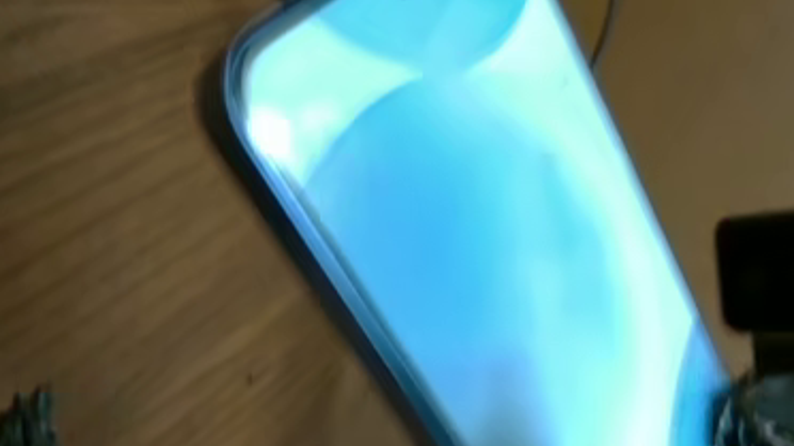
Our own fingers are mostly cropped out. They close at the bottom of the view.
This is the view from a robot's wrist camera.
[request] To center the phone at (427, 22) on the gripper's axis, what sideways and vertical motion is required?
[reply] 0.3in to the right and 2.0in up.
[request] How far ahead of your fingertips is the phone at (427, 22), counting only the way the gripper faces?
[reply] Around 1.3in.
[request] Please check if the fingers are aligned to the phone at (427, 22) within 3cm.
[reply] No.
